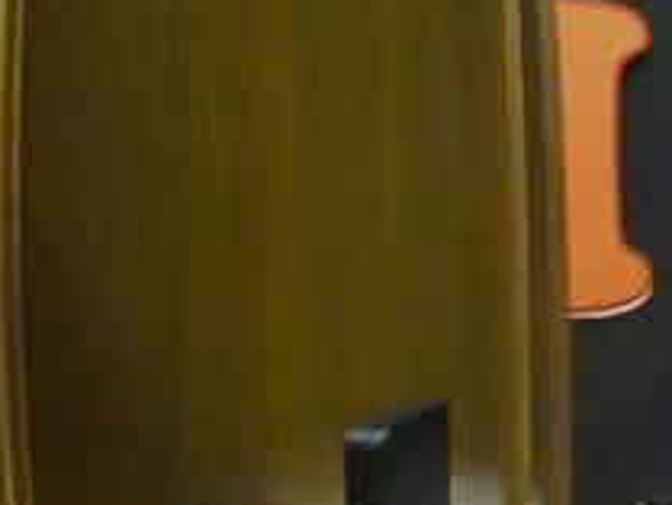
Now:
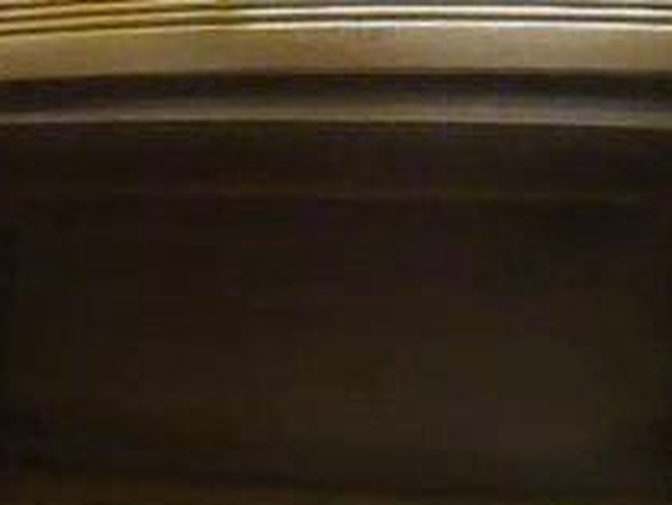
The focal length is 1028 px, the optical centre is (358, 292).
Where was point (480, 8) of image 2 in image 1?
out of view
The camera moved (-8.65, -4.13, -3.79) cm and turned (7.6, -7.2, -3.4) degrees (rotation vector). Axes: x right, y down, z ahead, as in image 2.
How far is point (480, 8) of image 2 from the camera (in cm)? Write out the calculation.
Same point in image 1: out of view, so can't triangulate
Depth ≈ 44.5 cm
